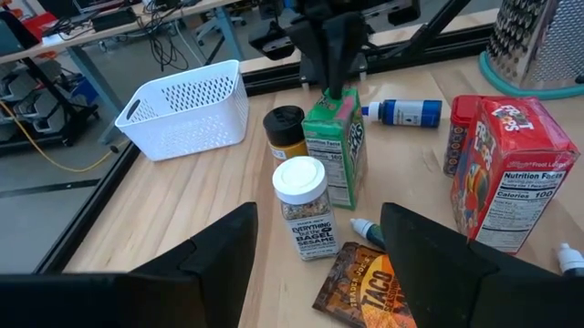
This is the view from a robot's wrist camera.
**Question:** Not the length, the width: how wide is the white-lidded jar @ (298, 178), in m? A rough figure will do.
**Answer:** Somewhere near 0.04 m.

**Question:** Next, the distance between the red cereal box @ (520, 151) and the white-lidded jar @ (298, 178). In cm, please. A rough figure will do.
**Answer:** They're about 15 cm apart.

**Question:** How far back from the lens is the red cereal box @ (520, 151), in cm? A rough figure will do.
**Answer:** Roughly 19 cm from the viewpoint.

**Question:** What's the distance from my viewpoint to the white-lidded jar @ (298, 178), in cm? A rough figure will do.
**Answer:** Its depth is about 24 cm.

